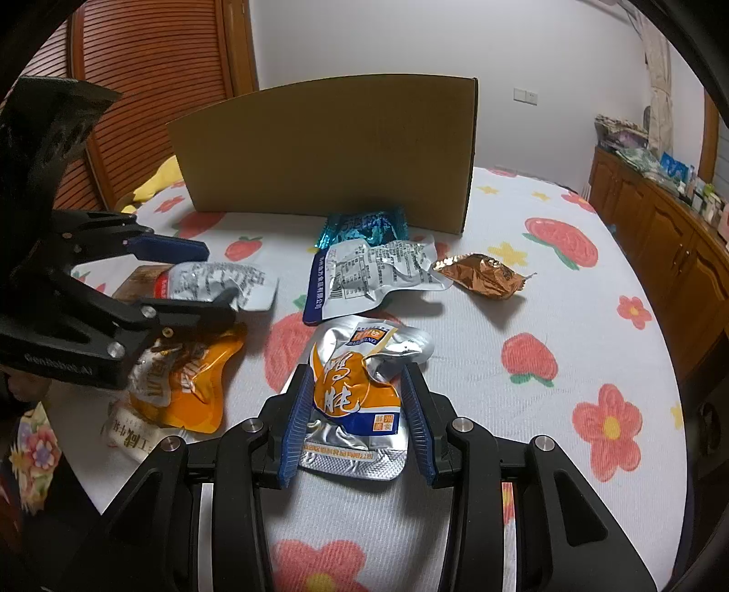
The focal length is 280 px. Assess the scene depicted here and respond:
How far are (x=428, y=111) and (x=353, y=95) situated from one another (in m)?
0.052

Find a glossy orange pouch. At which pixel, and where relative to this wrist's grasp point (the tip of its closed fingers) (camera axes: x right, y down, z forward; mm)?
(191,382), offset (-82, 3, -14)

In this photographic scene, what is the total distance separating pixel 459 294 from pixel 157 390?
0.180 m

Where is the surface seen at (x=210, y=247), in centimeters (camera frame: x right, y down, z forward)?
(-13.4, -4.9, 22.8)

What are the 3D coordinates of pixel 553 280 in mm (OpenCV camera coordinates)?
(141, -15, 166)

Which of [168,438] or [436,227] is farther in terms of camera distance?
[436,227]

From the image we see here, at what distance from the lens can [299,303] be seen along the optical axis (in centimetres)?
16.9

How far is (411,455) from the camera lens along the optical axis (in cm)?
10.0

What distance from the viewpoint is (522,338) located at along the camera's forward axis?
0.136 meters

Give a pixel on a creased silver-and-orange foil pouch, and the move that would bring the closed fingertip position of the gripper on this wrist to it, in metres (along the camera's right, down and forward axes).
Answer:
(360, 391), offset (0.000, 0.000, -0.020)

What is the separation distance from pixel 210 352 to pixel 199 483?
0.255 feet

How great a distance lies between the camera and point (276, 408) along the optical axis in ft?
0.285

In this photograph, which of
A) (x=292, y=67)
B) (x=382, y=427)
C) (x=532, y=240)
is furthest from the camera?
(x=292, y=67)

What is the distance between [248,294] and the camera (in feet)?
0.469

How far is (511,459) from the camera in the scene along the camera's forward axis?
6.3 centimetres

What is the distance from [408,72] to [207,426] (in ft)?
6.776

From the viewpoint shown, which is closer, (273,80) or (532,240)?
(532,240)

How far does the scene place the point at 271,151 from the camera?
0.673ft

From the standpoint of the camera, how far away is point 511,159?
1.579 meters
